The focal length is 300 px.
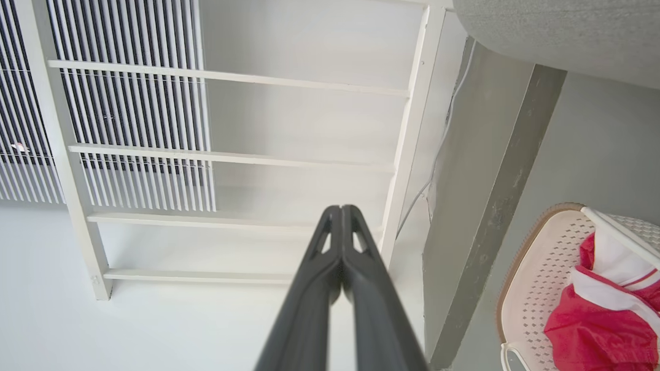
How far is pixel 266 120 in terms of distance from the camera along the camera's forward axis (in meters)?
0.84

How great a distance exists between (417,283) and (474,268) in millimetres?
249

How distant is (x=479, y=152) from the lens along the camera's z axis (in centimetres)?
67.9

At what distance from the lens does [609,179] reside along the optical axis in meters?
0.45

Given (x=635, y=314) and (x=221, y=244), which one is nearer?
(x=635, y=314)

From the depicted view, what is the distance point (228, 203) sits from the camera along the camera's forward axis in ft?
3.01

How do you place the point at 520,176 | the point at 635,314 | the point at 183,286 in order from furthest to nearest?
the point at 183,286 > the point at 520,176 > the point at 635,314

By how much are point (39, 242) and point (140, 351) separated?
0.46 metres

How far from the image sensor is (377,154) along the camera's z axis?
2.881 feet

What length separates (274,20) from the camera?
2.438 ft

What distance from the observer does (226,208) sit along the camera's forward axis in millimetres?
911

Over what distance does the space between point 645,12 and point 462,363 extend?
923mm

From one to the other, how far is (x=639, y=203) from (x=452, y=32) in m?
0.59

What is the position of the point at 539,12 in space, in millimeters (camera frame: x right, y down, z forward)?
(162, -134, 227)

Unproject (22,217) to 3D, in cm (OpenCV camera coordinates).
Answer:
(-95.9, 9.9, 90.4)

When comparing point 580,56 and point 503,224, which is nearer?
point 580,56

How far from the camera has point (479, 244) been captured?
0.78 m

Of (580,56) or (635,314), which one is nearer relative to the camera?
(580,56)

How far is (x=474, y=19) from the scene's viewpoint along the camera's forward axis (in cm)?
33.1

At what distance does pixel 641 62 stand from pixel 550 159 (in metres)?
0.43

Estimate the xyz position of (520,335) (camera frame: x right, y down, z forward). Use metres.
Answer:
(0.326, 0.257, 0.498)

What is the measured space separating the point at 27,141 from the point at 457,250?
1211 millimetres

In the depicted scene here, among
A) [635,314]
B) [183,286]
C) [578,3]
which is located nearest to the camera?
[578,3]
